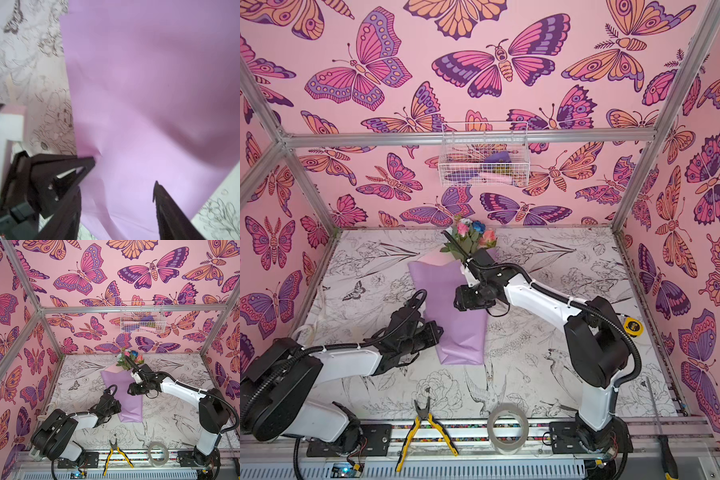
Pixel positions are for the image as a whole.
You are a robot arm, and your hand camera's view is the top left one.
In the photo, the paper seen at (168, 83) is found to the right of the gripper.
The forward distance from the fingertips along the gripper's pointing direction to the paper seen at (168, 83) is 0.110 m.
